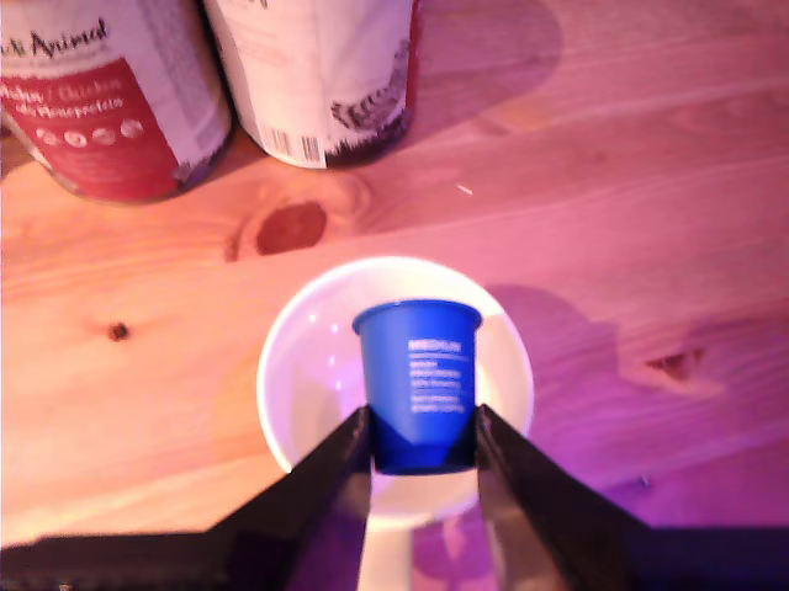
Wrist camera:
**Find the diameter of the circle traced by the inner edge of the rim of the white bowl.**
3 in

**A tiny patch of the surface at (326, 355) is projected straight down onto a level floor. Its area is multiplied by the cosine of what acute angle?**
67°

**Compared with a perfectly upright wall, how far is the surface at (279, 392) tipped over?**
16°

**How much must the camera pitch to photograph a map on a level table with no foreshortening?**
25°

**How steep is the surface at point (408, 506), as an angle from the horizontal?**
58°

